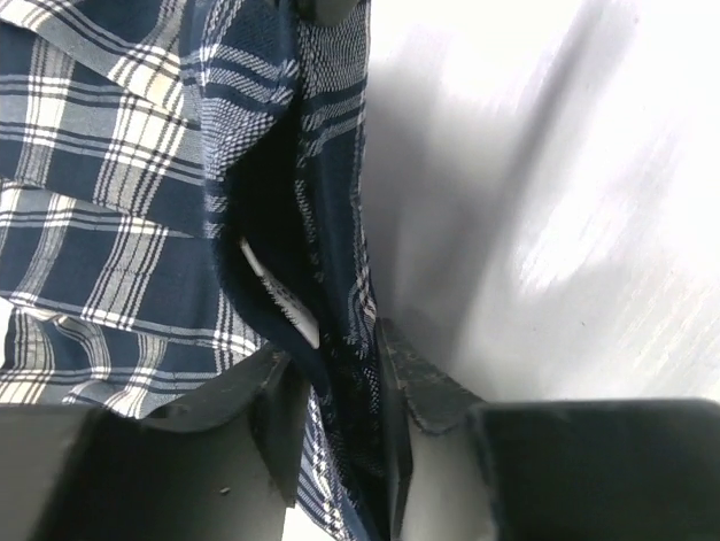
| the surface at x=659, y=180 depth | 13.0 centimeters |
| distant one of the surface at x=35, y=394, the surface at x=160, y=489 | The surface at x=35, y=394 |
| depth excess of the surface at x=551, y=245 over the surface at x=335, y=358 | 2.9 centimeters |
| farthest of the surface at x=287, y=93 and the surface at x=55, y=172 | The surface at x=55, y=172 |
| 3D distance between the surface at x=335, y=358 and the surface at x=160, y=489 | 7.5 centimeters |
